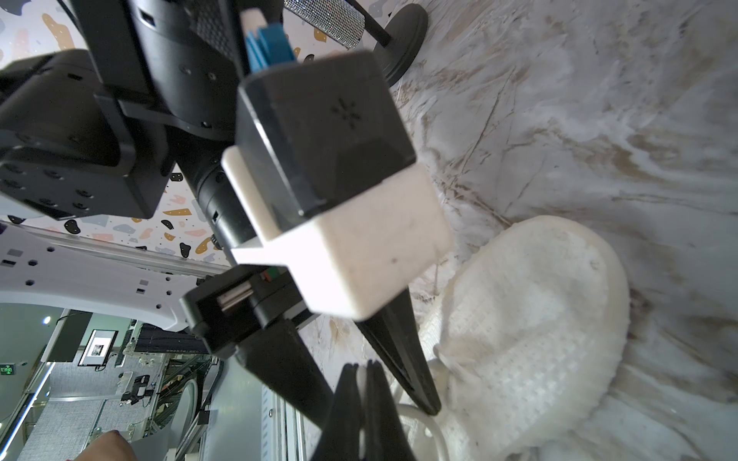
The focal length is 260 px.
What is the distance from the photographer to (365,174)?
4.8 centimetres

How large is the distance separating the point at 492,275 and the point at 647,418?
0.08m

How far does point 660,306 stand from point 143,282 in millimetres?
467

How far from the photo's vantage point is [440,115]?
0.901ft

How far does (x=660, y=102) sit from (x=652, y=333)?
11.3 cm

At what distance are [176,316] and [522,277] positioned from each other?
0.39 metres

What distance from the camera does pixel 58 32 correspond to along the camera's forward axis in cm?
40.8

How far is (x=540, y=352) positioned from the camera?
115mm

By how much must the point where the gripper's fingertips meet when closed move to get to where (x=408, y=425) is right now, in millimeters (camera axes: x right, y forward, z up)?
(23, 38, -44)

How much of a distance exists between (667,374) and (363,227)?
0.16m

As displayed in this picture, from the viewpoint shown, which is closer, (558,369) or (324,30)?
(558,369)

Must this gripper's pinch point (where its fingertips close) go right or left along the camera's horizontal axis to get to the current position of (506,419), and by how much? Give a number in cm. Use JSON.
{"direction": "right", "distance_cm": 6.3}

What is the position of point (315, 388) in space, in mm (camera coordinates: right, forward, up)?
(-18, 98, -57)

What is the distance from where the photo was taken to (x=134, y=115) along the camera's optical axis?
11.3cm

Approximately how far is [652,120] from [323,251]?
0.20m

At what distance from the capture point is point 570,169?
16.4cm

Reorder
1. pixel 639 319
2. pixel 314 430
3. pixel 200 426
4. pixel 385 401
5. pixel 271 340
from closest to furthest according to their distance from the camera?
pixel 385 401
pixel 271 340
pixel 639 319
pixel 314 430
pixel 200 426

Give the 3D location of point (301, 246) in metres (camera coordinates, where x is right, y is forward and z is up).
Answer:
(-0.012, 0.051, -0.003)

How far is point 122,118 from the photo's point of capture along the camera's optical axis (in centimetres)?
11.3

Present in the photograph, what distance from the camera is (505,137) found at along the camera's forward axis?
0.21 metres

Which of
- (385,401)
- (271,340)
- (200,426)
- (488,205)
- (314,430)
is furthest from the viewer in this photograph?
(200,426)

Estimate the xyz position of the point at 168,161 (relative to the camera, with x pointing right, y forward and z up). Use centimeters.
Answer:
(-11.4, 15.1, 3.7)

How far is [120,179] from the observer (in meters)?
0.12

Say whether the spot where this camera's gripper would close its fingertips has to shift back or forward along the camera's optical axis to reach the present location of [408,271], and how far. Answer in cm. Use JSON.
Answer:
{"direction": "back", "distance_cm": 4.4}

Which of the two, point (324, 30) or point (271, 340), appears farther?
point (324, 30)

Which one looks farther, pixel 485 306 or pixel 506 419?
pixel 485 306

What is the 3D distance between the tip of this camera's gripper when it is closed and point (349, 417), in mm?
28
